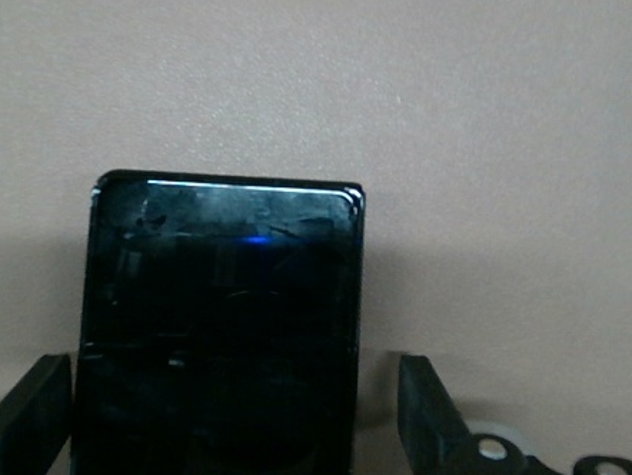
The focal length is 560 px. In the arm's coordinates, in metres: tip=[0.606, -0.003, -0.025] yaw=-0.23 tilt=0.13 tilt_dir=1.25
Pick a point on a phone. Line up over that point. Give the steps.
Phone: pixel (216, 378)
Where the gripper would land: (235, 368)
Gap right in the picture ≈ -0.003 m
Gap up in the picture ≈ 0.009 m
Picture right, in the arm's axes = (cos(yaw), sin(yaw)) = (cos(-0.23), sin(-0.23)) = (0.974, -0.228)
Picture up, in the arm's axes = (-sin(yaw), cos(yaw)) = (0.228, 0.974)
Move = gap right × picture right + gap up × picture up = -0.003 × (0.974, -0.228) + 0.009 × (0.228, 0.974) = (-0.001, 0.009) m
Goal = tip + move = (0.606, -0.003) + (-0.001, 0.009) = (0.605, 0.006) m
Distance to move = √((-0.001)² + 0.009²) = 0.009 m
Lined up before the move (within 0.02 m)? 0.009 < 0.02, so yes
